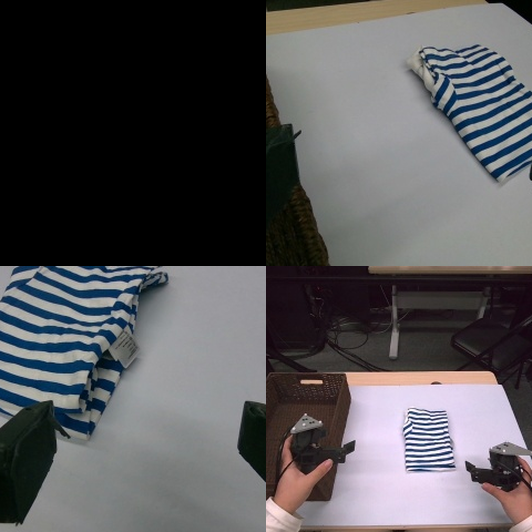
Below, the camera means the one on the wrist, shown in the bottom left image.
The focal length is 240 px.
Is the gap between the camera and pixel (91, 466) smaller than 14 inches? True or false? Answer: true
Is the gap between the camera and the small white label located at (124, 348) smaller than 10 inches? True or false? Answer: true
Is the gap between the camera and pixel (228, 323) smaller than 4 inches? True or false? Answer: false
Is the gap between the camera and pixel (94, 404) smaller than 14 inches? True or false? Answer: true
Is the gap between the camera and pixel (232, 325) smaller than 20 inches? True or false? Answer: true
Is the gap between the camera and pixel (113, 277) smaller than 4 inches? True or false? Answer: false
